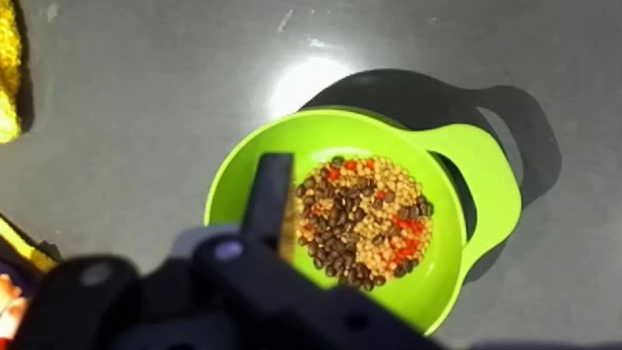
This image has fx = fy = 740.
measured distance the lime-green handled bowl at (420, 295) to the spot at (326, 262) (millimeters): 82
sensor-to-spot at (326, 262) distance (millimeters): 602
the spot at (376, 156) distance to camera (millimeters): 576
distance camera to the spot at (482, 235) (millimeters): 495
